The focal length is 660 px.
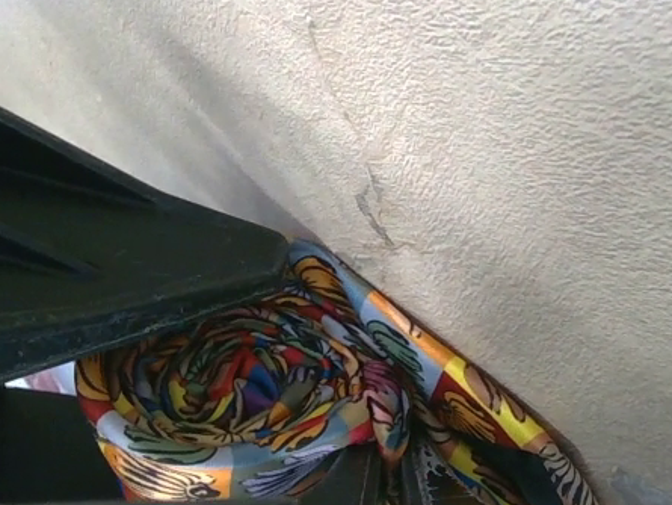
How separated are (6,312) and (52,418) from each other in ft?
0.301

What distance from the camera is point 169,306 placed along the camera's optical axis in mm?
120

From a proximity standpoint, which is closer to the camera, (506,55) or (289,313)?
(506,55)

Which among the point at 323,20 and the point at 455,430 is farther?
the point at 455,430

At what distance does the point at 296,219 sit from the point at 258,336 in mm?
26

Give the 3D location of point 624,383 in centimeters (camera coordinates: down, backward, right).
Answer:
(1.9, -9.3, 4.3)

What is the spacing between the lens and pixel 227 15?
0.121 m

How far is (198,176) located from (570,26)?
0.121 m

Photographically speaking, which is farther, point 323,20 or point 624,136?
point 323,20

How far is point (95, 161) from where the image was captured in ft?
0.437

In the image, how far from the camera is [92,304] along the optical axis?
4.53 inches

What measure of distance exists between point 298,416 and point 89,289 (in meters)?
0.045

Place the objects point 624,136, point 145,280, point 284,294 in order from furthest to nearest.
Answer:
point 284,294
point 145,280
point 624,136

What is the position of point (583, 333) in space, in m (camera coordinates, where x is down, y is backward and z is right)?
(0.012, -0.094, 0.037)

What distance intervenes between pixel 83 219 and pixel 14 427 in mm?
89

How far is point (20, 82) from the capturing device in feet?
0.831

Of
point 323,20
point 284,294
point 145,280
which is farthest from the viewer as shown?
point 284,294

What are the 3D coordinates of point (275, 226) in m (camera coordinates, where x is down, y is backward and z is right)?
(-0.006, -0.155, -0.014)

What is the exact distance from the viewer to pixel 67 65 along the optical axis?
202 millimetres

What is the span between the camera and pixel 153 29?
0.147 m

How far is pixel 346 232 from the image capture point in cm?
13.1

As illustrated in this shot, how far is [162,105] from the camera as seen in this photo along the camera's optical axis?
16.5 cm
